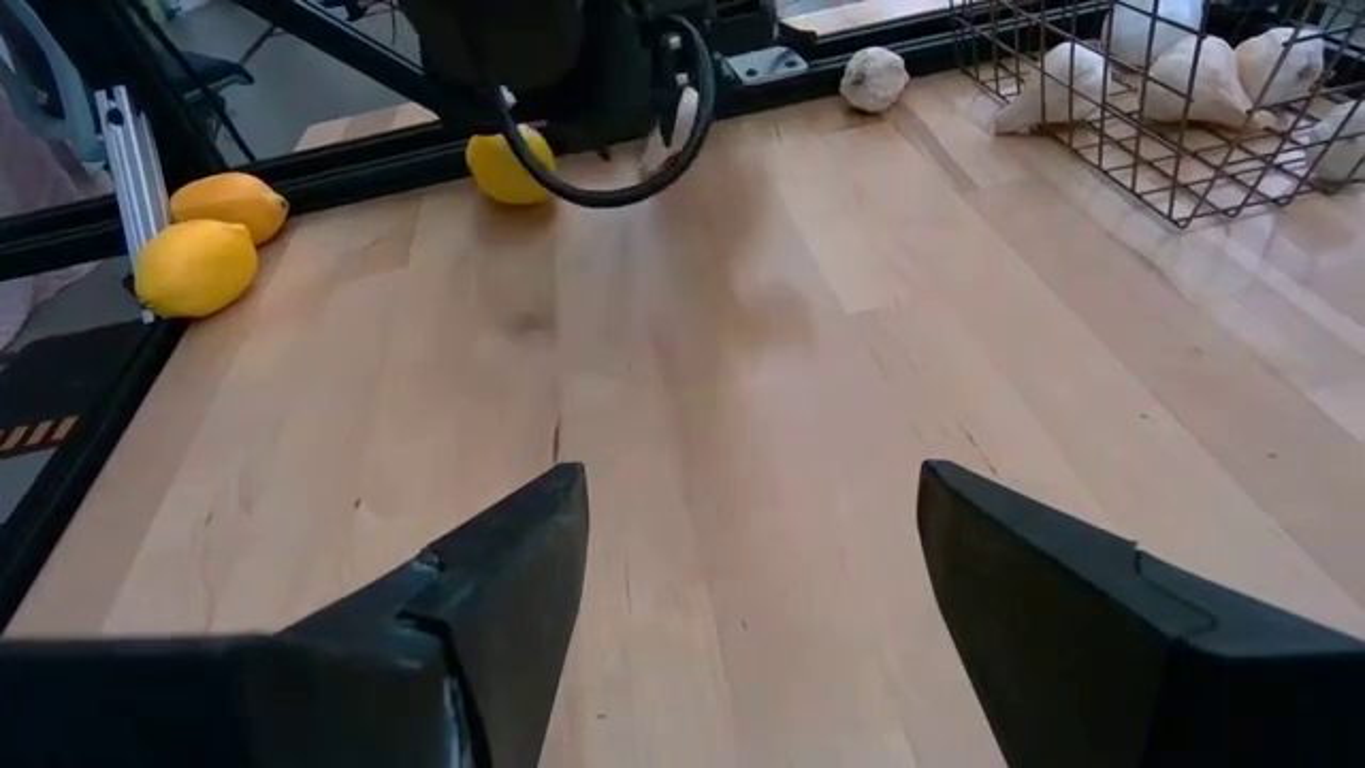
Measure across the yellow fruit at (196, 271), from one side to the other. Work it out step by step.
Actual size ≈ 5.7 cm
Opposite edges: (196, 220), (196, 316)
Size in the image = 316 - 220 = 96 px
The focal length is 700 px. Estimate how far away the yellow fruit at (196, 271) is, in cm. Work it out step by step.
Depth = focal length · actual size / size in the image = 700 · 5.7 / 96 = 41.6 cm
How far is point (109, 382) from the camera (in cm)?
37.4
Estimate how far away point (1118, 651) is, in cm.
6.3
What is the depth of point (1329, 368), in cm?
26.5
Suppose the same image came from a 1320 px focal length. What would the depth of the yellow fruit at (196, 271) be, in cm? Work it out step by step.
Depth = focal length · actual size / size in the image = 1320 · 5.7 / 96 = 78.4 cm
